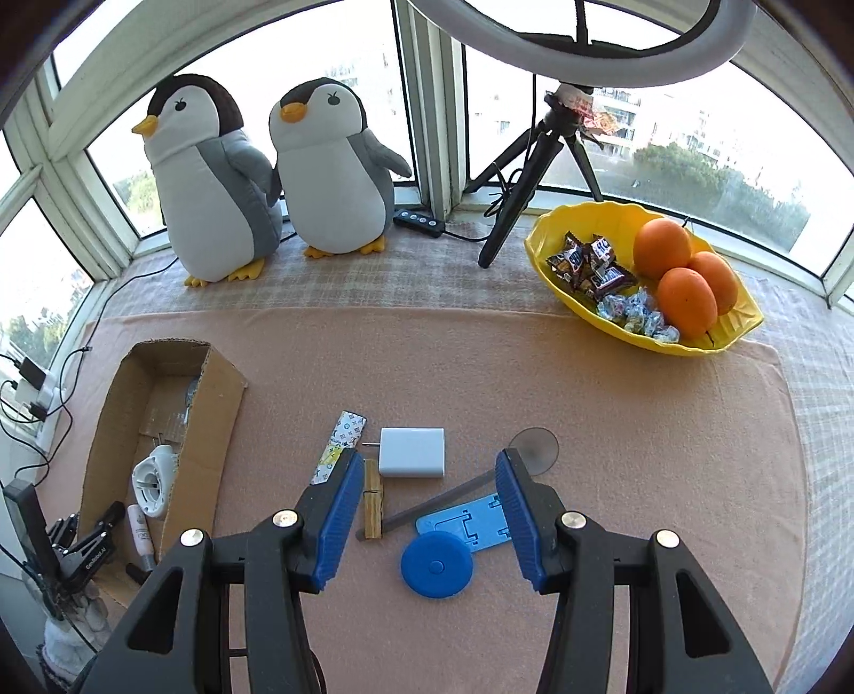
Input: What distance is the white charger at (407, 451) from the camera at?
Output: approx. 23.1 centimetres
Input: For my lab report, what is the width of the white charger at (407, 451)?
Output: approx. 4.6 centimetres
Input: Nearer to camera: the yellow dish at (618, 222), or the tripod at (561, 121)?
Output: the tripod
